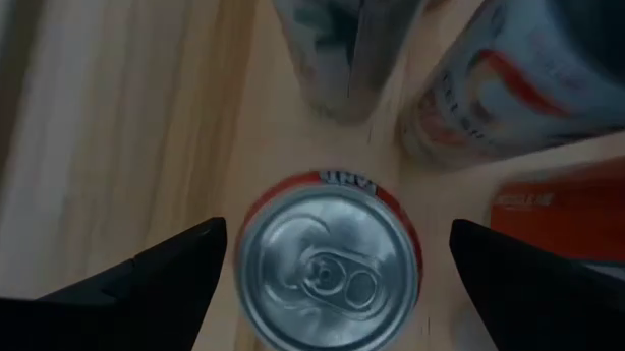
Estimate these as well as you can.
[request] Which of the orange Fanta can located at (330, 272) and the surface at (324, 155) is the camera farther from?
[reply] surface at (324, 155)
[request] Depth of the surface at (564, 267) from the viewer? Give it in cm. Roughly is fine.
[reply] 7
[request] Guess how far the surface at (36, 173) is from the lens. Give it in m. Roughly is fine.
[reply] 0.23
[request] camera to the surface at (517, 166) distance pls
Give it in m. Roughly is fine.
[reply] 0.21
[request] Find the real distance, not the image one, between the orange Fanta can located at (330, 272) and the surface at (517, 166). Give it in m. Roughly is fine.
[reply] 0.18
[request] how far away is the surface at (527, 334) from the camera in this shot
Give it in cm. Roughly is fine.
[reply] 7
